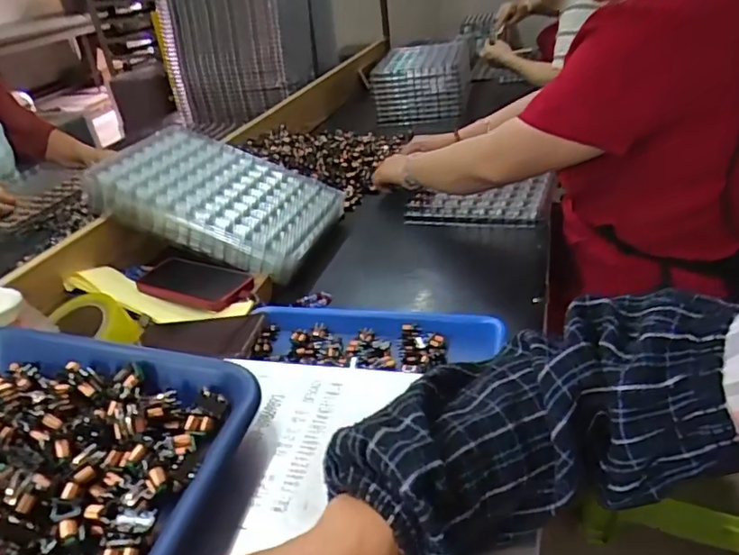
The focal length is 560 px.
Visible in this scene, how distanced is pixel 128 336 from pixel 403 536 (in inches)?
22.99

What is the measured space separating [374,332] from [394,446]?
1.431ft

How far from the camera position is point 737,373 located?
0.828 ft

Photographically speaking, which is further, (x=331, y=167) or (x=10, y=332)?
(x=331, y=167)

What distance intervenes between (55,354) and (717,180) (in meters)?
0.779

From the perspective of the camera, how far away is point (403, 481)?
0.245 m

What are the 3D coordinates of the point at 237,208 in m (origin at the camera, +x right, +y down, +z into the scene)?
(-0.207, -0.108, 0.886)

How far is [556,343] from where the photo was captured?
1.095ft

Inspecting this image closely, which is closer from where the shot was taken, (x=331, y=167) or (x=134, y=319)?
(x=134, y=319)

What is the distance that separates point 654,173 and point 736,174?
0.385ft

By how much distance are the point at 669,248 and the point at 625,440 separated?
59.5 centimetres

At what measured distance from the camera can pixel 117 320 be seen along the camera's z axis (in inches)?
28.33

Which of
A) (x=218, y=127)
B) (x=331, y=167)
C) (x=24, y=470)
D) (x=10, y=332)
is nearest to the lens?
(x=24, y=470)

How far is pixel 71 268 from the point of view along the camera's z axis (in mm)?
824

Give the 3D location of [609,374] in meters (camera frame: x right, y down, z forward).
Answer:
(0.123, 0.050, 0.289)

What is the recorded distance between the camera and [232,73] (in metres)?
1.573

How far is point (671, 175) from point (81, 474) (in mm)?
721

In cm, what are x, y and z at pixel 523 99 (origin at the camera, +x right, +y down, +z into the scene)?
(28.9, -33.5, 106.2)

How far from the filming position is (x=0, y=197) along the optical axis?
1.053m

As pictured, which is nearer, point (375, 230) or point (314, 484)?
point (314, 484)

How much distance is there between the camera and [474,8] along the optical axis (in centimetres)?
242.3

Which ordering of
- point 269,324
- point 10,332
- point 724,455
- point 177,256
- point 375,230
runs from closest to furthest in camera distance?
point 724,455 < point 10,332 < point 269,324 < point 177,256 < point 375,230

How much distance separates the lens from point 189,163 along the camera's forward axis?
958 millimetres
